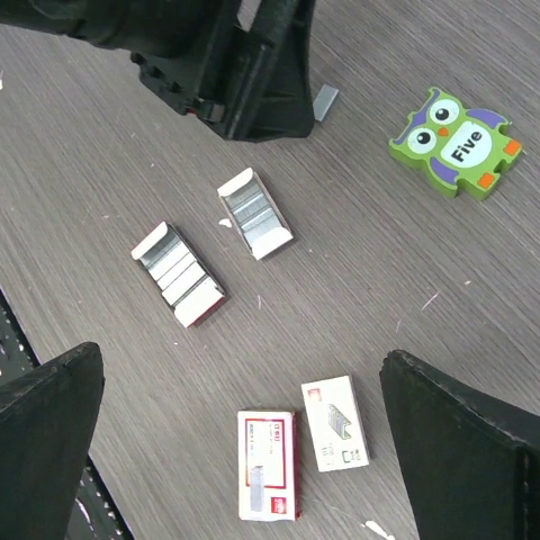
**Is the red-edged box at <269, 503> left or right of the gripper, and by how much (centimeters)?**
right by 1.9 centimeters

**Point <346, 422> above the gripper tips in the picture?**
no

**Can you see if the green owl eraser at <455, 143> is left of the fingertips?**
no

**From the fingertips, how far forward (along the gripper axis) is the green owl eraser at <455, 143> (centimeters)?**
about 17.8 centimeters

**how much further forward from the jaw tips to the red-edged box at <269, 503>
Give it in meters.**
about 0.005 meters

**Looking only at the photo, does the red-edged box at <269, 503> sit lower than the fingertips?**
yes

